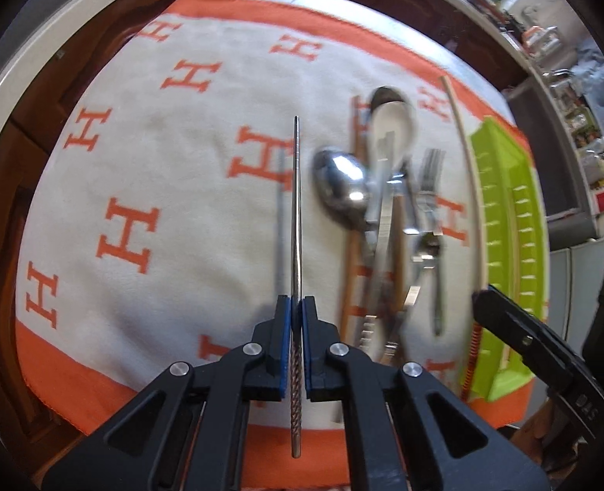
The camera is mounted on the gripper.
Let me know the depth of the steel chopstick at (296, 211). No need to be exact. 15 cm
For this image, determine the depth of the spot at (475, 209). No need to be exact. 20 cm
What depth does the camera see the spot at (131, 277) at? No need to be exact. 12 cm
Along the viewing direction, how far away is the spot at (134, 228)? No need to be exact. 13 cm
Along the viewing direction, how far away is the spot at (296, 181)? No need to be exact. 15 cm
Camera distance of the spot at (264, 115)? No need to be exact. 16 cm
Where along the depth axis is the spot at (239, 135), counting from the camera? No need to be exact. 15 cm
